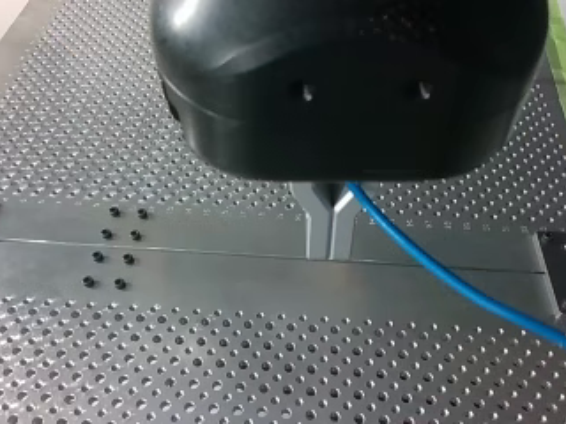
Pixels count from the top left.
From the viewpoint of this photo, the spot at pixel (225,198) is sixty centimetres away.
Comparing how far the spot at pixel (556,258) and the spot at pixel (443,380) are from the camera, the farther is the spot at pixel (556,258).
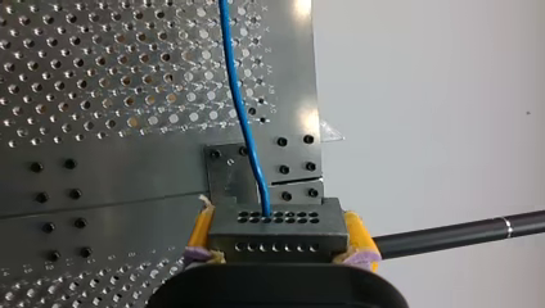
From the viewpoint of this photo, the black rod seen at (464,231) is fifty centimetres away.
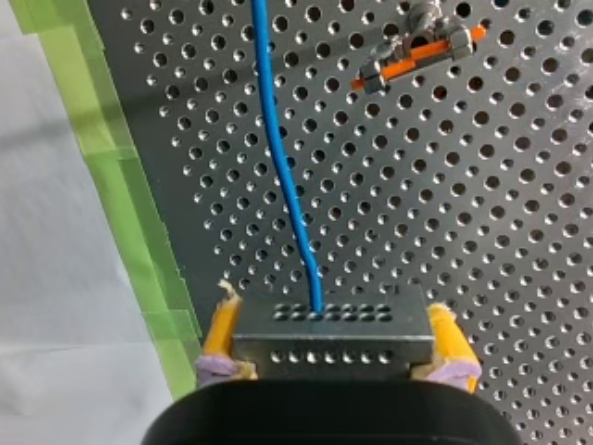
From the viewpoint of this photo, the orange clip seen at (414,56) is seventeen centimetres away.
